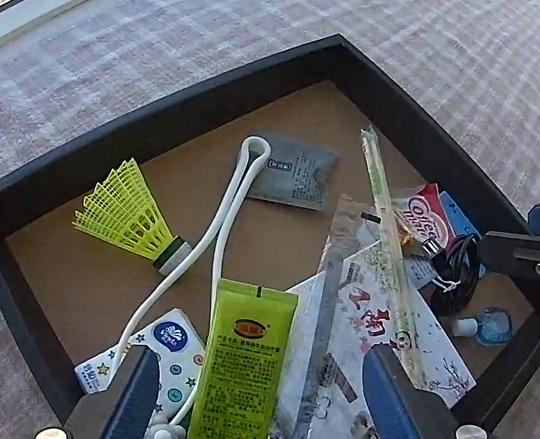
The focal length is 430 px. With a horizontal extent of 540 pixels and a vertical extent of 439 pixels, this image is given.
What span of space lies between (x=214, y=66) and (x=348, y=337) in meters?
0.280

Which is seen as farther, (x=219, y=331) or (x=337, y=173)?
(x=337, y=173)

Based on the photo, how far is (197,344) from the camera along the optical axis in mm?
235

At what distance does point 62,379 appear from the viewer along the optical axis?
204 mm

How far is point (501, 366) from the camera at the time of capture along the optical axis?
0.274 meters

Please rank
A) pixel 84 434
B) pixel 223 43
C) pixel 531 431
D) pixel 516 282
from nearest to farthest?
pixel 84 434 < pixel 531 431 < pixel 516 282 < pixel 223 43

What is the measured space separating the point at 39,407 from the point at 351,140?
1.063 feet

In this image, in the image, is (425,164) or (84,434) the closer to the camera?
(84,434)

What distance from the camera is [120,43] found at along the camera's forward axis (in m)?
0.389

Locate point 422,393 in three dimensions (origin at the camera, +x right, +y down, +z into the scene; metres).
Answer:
(0.036, 0.040, 0.089)

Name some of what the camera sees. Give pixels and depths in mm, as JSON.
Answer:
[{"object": "small blue bottle", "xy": [489, 326], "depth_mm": 290}, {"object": "green tube", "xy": [237, 396], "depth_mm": 214}]

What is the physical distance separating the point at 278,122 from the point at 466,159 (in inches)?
6.42

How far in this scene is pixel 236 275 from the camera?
0.952 feet

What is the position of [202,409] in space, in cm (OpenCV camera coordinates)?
(-3.6, 10.1, 21.1)

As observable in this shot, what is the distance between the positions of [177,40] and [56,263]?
0.256 meters

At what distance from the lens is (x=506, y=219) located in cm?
31.6

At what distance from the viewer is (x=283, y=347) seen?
8.78 inches

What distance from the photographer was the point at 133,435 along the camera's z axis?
8.5cm
